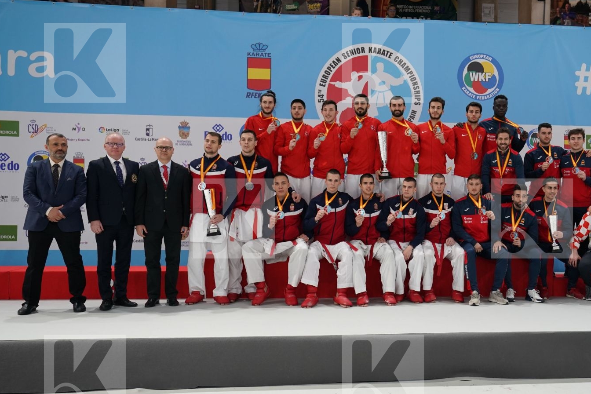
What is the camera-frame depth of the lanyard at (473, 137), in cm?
720.0
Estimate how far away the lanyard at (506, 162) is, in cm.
725.0
